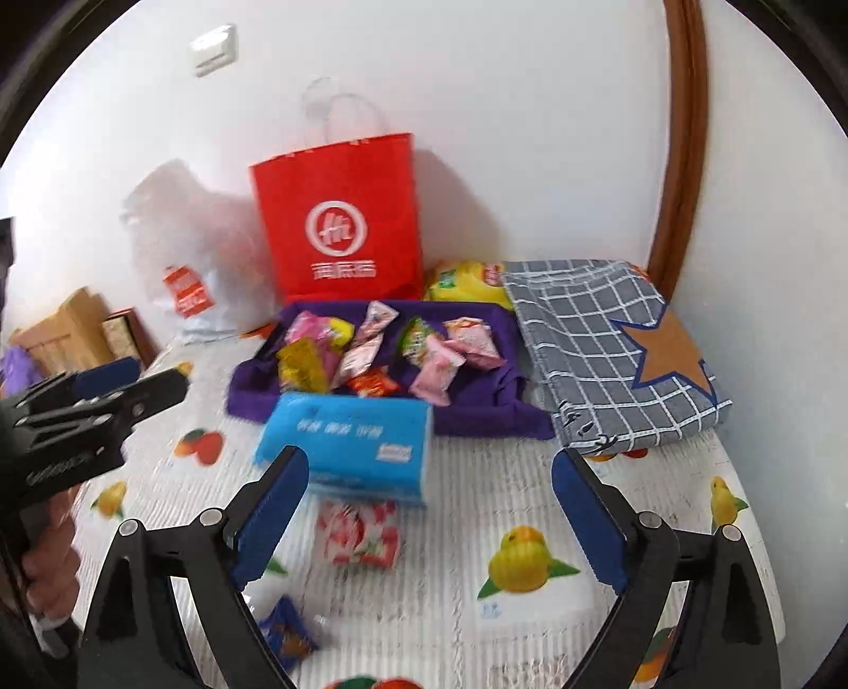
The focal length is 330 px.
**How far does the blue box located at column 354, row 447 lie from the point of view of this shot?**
10.2 inches.

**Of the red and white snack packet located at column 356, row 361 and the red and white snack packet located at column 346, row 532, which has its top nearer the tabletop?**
The red and white snack packet located at column 346, row 532.

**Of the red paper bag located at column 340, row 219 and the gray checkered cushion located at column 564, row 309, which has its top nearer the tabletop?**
The gray checkered cushion.

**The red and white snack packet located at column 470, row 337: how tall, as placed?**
2.5 inches.

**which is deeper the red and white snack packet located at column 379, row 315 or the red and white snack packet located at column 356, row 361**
The red and white snack packet located at column 379, row 315.

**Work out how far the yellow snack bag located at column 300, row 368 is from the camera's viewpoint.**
13.0 inches.

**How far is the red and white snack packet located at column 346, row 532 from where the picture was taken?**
9.2 inches.

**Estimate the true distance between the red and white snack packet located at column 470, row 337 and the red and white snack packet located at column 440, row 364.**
2.0 inches.

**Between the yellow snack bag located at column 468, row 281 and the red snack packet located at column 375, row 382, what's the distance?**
9.3 inches.

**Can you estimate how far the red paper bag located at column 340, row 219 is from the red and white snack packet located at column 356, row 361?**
7.8 inches.

